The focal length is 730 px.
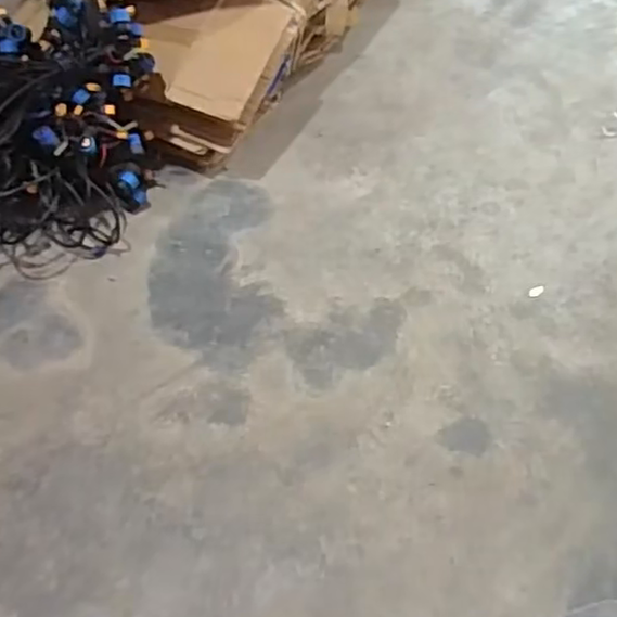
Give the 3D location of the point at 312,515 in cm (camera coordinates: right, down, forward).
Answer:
(1.0, 28.3, 101.8)

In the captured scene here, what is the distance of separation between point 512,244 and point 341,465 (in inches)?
21.30

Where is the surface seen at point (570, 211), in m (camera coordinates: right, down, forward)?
(0.510, -0.187, 1.365)

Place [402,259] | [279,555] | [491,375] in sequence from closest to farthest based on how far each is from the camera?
[279,555] → [491,375] → [402,259]

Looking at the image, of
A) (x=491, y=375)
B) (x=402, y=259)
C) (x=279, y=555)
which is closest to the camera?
(x=279, y=555)

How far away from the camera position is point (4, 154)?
1.226 meters

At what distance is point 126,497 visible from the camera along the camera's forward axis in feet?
3.472

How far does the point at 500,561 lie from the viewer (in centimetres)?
98.6

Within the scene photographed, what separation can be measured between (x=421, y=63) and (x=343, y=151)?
1.212ft

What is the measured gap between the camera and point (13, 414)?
44.43 inches

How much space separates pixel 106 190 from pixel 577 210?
0.884 metres

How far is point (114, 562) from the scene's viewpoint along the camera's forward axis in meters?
1.012

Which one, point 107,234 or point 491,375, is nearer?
point 491,375

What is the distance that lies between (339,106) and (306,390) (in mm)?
701

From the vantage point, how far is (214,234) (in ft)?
4.374

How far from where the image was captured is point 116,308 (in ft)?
4.054

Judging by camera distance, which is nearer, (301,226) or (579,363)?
(579,363)

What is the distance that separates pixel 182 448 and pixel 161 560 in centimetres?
15.6

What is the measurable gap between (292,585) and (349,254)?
0.567 meters

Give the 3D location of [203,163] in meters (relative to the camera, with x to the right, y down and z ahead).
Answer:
(-0.195, -0.278, 1.394)

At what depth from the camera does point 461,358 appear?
1.174 m

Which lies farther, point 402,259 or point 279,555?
point 402,259

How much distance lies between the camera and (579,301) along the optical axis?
123.5 centimetres
